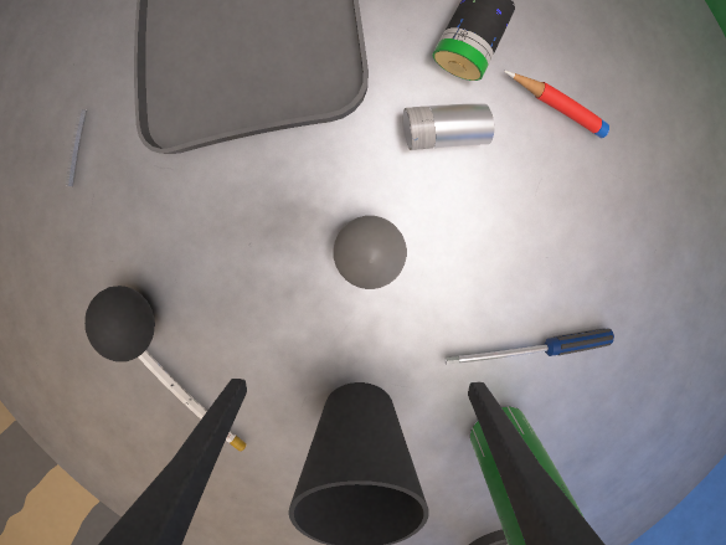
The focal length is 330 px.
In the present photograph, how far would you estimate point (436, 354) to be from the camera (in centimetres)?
23.5

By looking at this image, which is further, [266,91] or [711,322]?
[711,322]

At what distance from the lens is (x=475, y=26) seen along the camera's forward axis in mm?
144

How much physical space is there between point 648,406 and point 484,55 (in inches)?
15.99

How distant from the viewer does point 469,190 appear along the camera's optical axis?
20.3 cm

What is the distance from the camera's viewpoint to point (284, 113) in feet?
0.608

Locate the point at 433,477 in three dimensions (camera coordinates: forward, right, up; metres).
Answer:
(0.275, 0.070, -0.199)

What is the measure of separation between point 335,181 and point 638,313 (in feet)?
0.952

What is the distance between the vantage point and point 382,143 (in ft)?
0.639

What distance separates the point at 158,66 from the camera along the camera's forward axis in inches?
6.72

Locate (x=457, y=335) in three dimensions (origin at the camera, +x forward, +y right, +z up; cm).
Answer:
(23.1, 6.9, -4.6)

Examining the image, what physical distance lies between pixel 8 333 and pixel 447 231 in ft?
1.659

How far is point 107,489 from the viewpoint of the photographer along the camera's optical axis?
11.92 inches

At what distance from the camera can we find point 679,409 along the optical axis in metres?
0.274

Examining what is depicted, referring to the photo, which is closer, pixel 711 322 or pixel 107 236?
pixel 107 236

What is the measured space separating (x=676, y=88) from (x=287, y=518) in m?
0.600

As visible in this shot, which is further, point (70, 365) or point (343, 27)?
point (70, 365)
